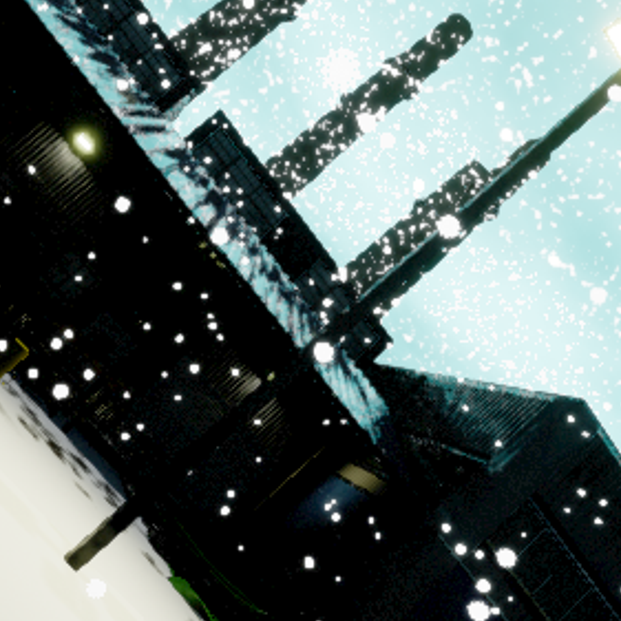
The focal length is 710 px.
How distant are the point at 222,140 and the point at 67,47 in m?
10.3

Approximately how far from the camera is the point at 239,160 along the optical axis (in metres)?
26.5

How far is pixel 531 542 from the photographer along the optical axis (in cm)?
1845

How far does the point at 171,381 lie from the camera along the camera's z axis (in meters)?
22.7

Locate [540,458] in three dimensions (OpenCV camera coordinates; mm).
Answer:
(5653, 3822, 18140)

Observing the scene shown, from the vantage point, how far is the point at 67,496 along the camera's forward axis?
411 inches

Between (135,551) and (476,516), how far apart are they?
912 cm

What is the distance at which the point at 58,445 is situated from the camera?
13571mm

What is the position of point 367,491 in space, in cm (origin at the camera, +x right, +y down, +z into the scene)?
(166, 555, 2108)

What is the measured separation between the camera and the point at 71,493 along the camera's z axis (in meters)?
10.9

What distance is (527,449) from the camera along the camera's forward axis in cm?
1811

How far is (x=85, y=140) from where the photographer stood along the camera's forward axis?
70.5 feet

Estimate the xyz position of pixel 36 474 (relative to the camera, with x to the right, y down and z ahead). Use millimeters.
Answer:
(-4012, 2406, 9717)

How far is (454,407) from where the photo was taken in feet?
75.2

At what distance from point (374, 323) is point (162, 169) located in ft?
43.8
